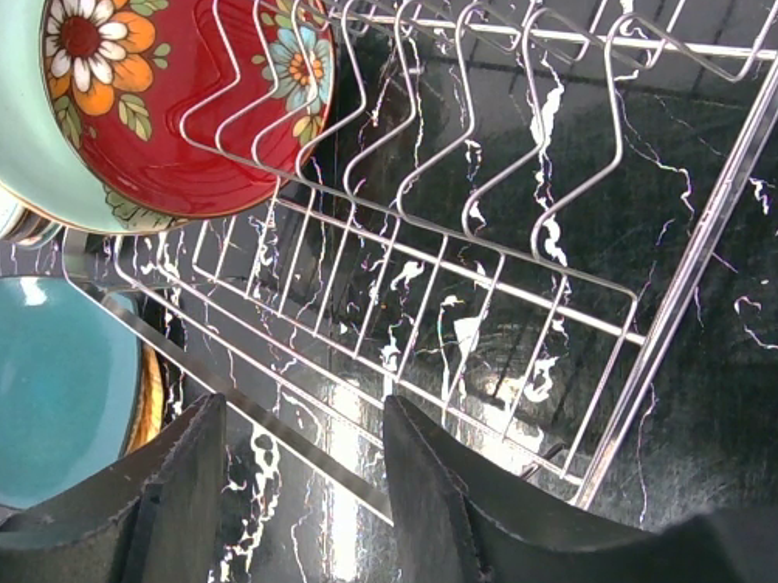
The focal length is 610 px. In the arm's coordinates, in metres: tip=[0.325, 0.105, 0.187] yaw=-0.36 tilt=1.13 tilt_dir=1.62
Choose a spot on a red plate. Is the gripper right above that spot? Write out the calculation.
Red plate: at (134, 48)
Where the gripper would land: (552, 399)
Gap right in the image ≈ -0.160 m
Gap up in the image ≈ 0.182 m
Image right, in the arm's axes = (cos(yaw), sin(yaw)) = (cos(-0.36), sin(-0.36)) = (0.936, -0.352)
Image up, in the arm's axes = (-sin(yaw), cos(yaw)) = (0.352, 0.936)
Move = gap right × image right + gap up × image up = -0.160 × (0.936, -0.352) + 0.182 × (0.352, 0.936) = (-0.086, 0.227) m
New position = tip + move = (0.325, 0.105) + (-0.086, 0.227) = (0.239, 0.332) m
Length of the move = √((-0.086)² + 0.227²) = 0.243 m
Lined up (within 0.02 m)? 0.243 ≥ 0.02, so no
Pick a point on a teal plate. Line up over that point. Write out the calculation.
Teal plate: at (44, 371)
Where the gripper would land: (552, 399)
Gap right in the image ≈ -0.385 m
Gap up in the image ≈ 0.025 m
Image right, in the arm's axes = (cos(yaw), sin(yaw)) = (cos(-0.36), sin(-0.36)) = (0.936, -0.352)
Image up, in the arm's axes = (-sin(yaw), cos(yaw)) = (0.352, 0.936)
Move = gap right × image right + gap up × image up = -0.385 × (0.936, -0.352) + 0.025 × (0.352, 0.936) = (-0.352, 0.159) m
New position = tip + move = (0.325, 0.105) + (-0.352, 0.159) = (-0.027, 0.264) m
Length of the move = √((-0.352)² + 0.159²) = 0.386 m
Already lined up (within 0.02 m)? 0.386 ≥ 0.02, so no
